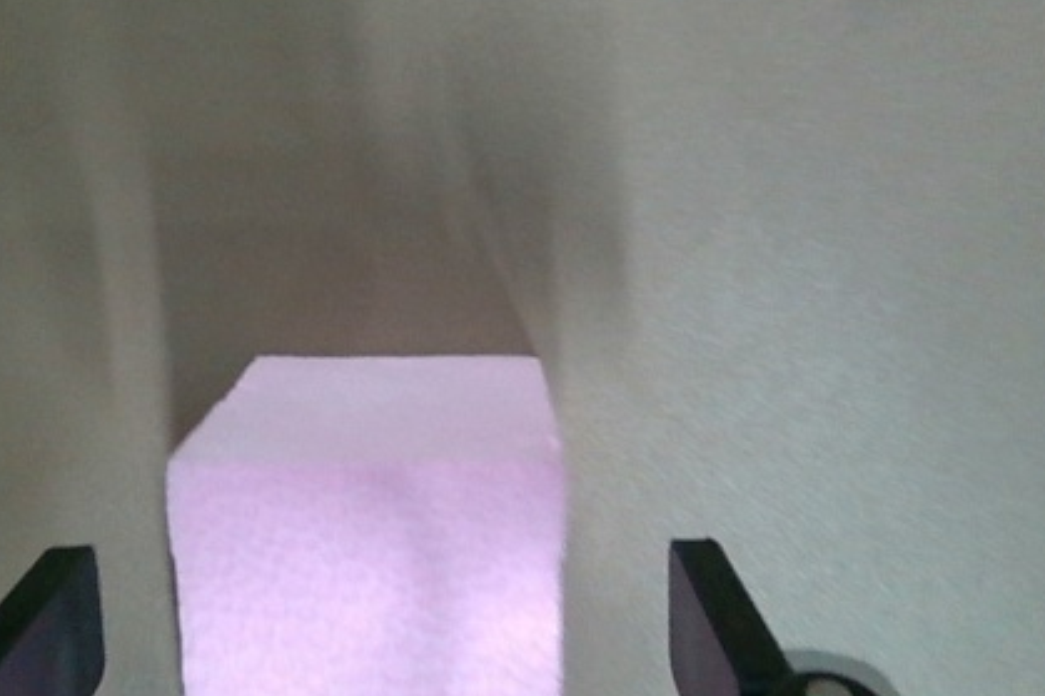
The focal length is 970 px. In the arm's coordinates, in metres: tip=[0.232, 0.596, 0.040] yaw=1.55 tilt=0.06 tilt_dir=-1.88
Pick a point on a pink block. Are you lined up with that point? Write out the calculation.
Pink block: pixel (370, 507)
Going straight down, the gripper lands at: (386, 557)
Offset right in the picture ≈ 0.001 m
Offset up in the picture ≈ 0.018 m
Picture right, in the arm's axes = (cos(yaw), sin(yaw)) = (cos(1.55), sin(1.55)) = (0.021, 1.000)
Picture up, in the arm's axes = (-sin(yaw), cos(yaw)) = (-1.000, 0.021)
Move = offset right × picture right + offset up × picture up = 0.001 × (0.021, 1.000) + 0.018 × (-1.000, 0.021) = (-0.018, 0.001) m
New position = tip + move = (0.232, 0.596) + (-0.018, 0.001) = (0.214, 0.597) m
Distance to move = √((-0.018)² + 0.001²) = 0.018 m
Lined up (within 0.02 m)? 0.018 < 0.02, so yes
